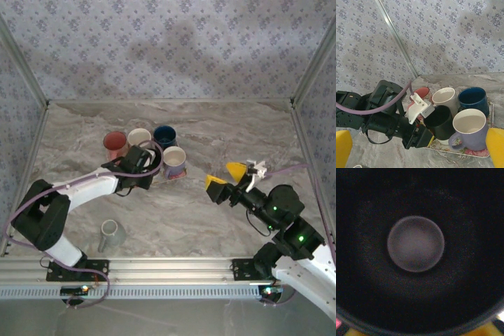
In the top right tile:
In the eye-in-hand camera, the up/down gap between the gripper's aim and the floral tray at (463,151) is 27 centimetres down.
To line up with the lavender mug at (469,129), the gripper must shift right.
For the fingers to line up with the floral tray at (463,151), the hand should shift 13 centimetres to the right.
